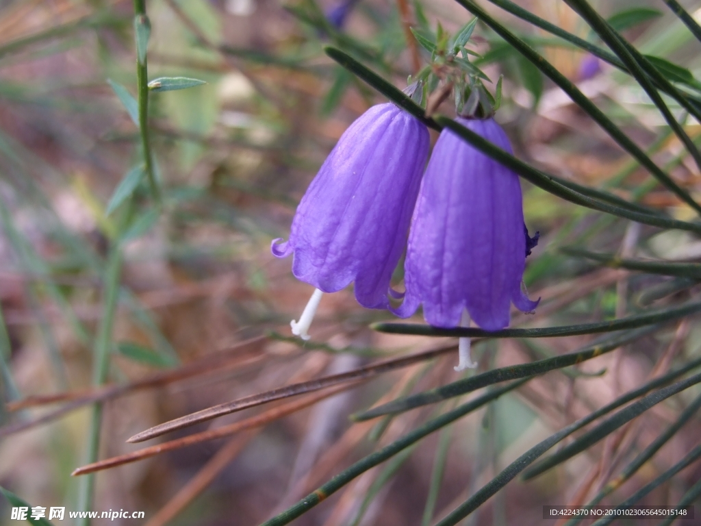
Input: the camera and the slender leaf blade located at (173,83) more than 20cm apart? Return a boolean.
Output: false
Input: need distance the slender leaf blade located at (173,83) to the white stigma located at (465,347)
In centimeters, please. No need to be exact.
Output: approx. 5cm
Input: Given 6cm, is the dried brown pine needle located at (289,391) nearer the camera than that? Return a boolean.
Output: false
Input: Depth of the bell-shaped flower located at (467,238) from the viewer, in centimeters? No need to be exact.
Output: approx. 9cm
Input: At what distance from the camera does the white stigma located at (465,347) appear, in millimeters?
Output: approx. 93mm
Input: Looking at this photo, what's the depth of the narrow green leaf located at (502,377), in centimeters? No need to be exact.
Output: approx. 9cm
